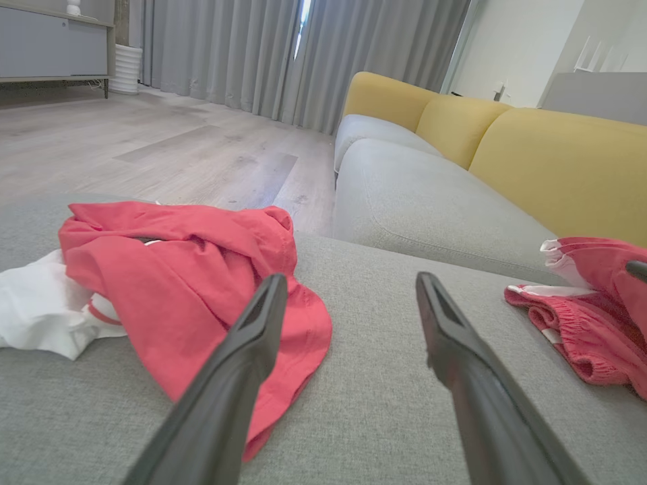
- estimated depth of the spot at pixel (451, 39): 3.09 m
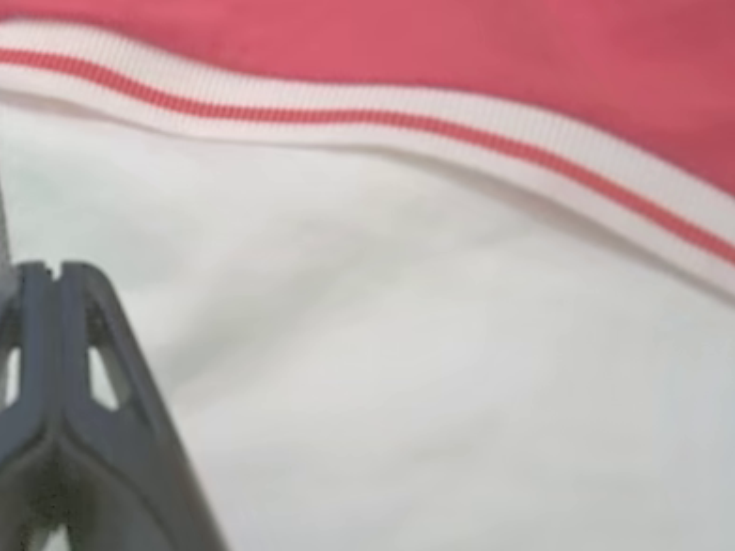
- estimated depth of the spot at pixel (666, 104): 0.15 m
